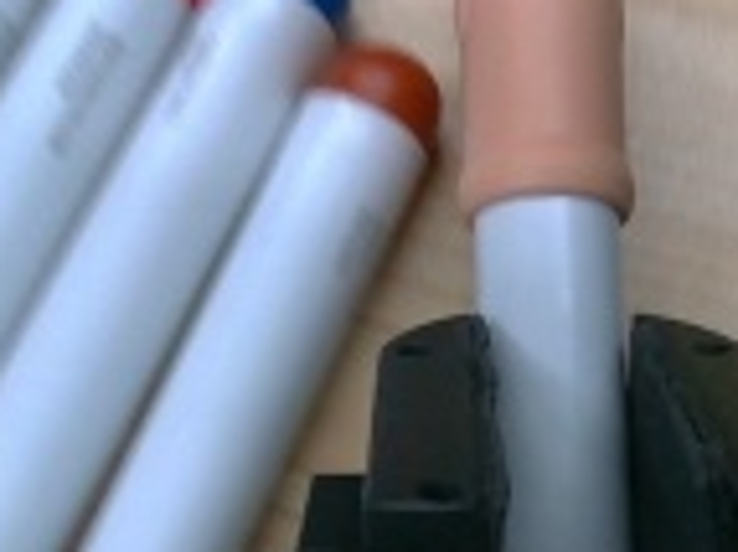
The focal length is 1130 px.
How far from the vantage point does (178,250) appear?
125 mm

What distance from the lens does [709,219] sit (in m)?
0.129

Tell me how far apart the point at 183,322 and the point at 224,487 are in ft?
0.065

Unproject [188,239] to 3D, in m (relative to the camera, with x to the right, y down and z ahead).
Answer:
(-0.019, -0.004, 0.125)

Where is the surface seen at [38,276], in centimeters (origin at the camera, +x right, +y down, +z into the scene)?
(-3.6, 0.0, 12.7)

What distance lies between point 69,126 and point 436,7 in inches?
1.82

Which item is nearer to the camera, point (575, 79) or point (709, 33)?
point (575, 79)

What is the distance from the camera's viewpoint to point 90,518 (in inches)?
4.85

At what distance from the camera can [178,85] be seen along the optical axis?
0.419ft

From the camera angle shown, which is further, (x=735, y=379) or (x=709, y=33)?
(x=709, y=33)

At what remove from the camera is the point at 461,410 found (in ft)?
0.265

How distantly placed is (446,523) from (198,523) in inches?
2.04

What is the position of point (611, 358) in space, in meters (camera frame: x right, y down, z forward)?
(0.020, 0.007, 0.090)

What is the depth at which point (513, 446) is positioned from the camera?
0.089m

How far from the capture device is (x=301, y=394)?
0.123m

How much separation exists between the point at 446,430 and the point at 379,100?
57 mm

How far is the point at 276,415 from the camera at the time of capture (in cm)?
12.1

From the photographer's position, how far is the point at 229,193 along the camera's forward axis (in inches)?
5.02

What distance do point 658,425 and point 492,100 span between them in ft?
0.101

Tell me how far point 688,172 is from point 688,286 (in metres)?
0.014

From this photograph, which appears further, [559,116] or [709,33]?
[709,33]
